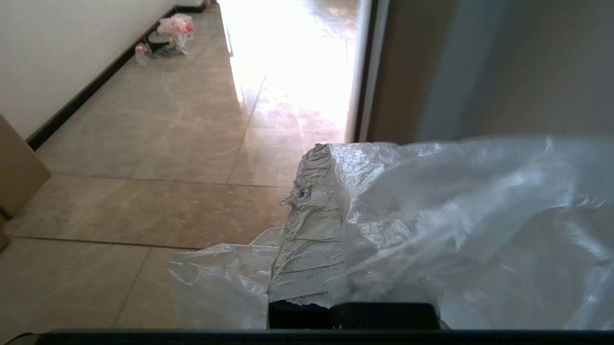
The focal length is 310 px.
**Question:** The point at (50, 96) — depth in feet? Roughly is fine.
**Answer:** 4

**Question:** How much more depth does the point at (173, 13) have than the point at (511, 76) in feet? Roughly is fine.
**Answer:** 6

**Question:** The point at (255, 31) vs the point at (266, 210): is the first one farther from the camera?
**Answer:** yes

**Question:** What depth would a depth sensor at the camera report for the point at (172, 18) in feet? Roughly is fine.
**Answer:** 6

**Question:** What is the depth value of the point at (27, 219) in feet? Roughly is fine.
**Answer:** 3

